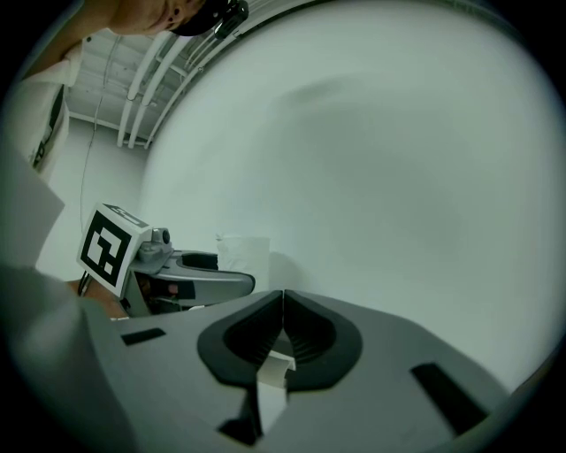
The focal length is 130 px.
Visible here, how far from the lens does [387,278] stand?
14.0 centimetres

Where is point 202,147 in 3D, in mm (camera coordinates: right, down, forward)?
(-255, -243, 344)

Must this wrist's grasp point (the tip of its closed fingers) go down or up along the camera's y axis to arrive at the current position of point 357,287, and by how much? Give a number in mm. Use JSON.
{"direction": "down", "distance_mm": 31}

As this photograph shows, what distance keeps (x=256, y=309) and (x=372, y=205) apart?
0.17m

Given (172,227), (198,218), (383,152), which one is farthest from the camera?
(172,227)

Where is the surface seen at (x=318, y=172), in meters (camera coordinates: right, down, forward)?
(0.052, -0.078, 0.188)

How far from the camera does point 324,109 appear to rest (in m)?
0.19

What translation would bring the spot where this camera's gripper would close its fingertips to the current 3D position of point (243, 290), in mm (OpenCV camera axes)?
(-36, 17, 24)

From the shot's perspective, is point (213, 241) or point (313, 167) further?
point (213, 241)

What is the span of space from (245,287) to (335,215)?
5.69 inches

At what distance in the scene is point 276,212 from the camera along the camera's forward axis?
21.7 centimetres

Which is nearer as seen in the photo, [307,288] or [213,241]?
[307,288]

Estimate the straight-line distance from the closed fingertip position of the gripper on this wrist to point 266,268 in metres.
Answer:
0.06

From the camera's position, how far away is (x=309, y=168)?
0.640ft

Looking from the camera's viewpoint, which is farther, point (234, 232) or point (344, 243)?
point (234, 232)

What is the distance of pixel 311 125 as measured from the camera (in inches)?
7.72

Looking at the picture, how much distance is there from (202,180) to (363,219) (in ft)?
1.25

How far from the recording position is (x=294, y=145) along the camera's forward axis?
20.8 centimetres

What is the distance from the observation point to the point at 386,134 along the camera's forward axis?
0.14m

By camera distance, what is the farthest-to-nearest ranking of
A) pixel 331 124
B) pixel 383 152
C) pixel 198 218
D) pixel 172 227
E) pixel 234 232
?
pixel 172 227 → pixel 198 218 → pixel 234 232 → pixel 331 124 → pixel 383 152

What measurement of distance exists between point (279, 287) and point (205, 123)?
0.55 meters

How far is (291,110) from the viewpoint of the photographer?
216mm

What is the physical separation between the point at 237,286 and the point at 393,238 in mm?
193

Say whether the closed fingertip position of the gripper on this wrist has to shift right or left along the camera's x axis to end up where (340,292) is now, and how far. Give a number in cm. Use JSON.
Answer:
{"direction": "right", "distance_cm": 8.6}

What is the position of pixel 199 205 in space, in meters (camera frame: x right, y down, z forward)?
(-0.225, -0.052, 0.320)

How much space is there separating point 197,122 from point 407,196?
66.2cm

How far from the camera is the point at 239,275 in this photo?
0.437 ft
